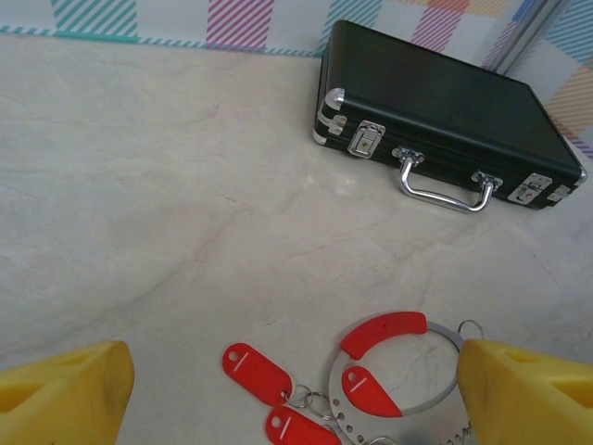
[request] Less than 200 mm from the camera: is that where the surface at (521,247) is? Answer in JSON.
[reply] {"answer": false}
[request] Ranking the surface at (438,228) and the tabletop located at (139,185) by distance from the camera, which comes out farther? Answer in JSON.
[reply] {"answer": "surface at (438,228)"}
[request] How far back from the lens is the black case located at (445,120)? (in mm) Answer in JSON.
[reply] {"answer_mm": 375}
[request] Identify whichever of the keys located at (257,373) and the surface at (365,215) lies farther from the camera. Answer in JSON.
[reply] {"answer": "surface at (365,215)"}
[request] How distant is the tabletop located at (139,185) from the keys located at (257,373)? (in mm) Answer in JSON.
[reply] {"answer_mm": 178}
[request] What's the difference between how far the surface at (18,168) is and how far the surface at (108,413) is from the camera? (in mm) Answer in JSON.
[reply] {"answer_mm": 196}
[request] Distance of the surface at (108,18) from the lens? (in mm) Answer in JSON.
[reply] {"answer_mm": 434}
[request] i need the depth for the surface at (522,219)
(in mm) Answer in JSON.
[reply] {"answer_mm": 417}
